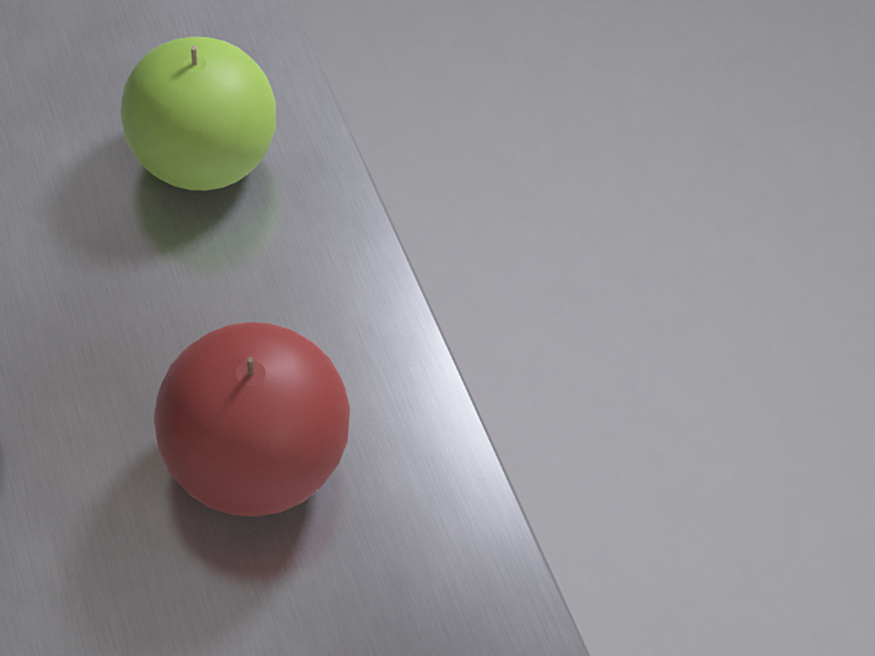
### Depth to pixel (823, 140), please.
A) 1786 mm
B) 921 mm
A

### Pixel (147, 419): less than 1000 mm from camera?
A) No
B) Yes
B

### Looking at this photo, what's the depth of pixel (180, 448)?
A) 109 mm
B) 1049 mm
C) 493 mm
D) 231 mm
C

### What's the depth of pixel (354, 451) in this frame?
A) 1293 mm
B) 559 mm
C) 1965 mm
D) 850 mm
B

